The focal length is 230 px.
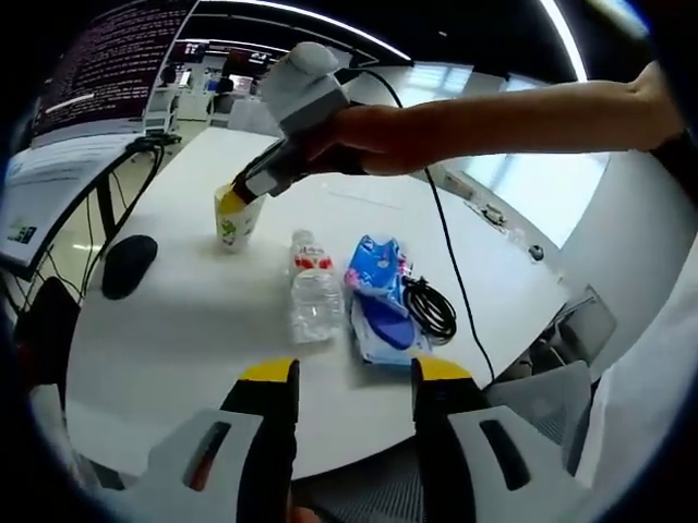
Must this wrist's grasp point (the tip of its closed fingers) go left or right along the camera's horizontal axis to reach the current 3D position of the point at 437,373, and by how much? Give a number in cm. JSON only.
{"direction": "right", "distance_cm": 3.7}

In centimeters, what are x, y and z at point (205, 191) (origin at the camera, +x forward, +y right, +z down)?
(38.3, -30.7, -14.0)

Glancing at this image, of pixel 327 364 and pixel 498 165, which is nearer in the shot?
pixel 327 364

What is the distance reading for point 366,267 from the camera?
346 millimetres

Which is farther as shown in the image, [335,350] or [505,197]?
[505,197]

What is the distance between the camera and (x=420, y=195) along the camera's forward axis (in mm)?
1043

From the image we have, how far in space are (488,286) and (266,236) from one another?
0.563 m

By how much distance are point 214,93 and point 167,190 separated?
243.7 cm

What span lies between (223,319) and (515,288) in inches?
32.43

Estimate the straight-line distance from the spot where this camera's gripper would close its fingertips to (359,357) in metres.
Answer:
0.141

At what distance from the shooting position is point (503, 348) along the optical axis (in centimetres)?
36.7

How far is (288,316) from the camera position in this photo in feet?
0.841

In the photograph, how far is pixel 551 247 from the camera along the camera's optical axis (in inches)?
70.23

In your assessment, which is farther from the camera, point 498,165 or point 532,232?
point 498,165

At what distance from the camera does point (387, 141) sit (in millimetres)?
159

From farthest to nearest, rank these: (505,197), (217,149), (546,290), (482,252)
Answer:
(505,197) > (546,290) > (482,252) > (217,149)

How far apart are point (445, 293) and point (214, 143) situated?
33.55 inches

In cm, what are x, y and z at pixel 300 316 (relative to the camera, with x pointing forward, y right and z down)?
(26.3, -6.6, 6.8)

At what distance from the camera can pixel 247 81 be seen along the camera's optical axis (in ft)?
7.333

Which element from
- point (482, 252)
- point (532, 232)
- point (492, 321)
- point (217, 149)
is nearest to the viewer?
point (492, 321)

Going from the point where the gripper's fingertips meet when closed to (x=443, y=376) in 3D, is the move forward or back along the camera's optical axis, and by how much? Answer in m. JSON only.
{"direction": "back", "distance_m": 0.044}

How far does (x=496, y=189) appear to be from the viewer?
7.650 feet

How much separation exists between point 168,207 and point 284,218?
229 millimetres

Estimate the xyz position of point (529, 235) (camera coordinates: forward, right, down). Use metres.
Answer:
(2.004, 1.911, -0.262)

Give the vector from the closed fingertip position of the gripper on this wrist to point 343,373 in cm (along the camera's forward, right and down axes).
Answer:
(10.2, -1.1, 7.2)

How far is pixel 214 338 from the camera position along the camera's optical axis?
0.193 metres

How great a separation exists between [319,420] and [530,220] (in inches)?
108.04
